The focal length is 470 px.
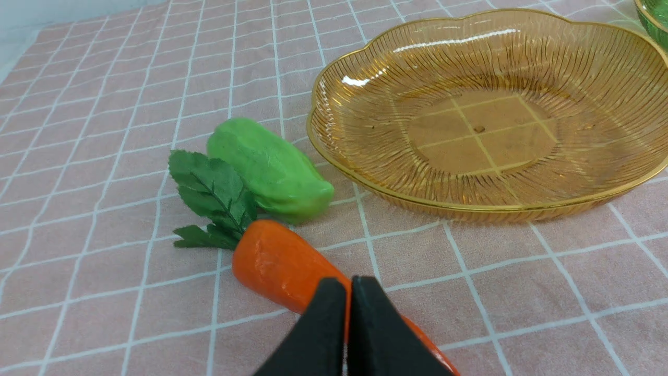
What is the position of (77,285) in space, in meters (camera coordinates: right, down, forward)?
(-0.165, 0.058, 0.303)

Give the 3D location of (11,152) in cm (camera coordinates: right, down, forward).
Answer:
(-30.4, -3.9, 44.2)

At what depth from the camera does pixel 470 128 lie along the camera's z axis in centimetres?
35.8

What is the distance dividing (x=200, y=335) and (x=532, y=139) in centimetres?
25.6

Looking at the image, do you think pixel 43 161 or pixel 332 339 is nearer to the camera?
pixel 332 339

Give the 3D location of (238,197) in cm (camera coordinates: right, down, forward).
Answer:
(-6.0, 0.2, 29.0)

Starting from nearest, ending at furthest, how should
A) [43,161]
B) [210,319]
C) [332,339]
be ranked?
[332,339] → [210,319] → [43,161]

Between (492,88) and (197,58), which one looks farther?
(197,58)

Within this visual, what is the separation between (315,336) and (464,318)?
0.176 metres

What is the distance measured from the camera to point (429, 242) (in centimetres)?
28.4

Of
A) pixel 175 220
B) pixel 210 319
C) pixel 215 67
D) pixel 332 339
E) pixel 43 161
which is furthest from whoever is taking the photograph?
pixel 215 67

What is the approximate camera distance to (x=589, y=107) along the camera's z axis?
35.1 centimetres

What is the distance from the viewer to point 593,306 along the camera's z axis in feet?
0.776

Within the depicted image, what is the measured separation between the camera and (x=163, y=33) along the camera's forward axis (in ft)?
1.983

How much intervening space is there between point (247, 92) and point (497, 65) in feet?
0.750

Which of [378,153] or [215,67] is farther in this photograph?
[215,67]

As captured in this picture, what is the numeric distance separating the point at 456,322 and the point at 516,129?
6.70 inches

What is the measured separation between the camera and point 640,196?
0.283 m

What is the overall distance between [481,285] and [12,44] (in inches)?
28.47

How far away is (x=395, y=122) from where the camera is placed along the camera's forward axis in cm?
37.8

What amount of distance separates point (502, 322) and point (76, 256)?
0.900 ft

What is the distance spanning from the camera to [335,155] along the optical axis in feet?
1.062

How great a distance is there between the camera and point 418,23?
40.2 cm
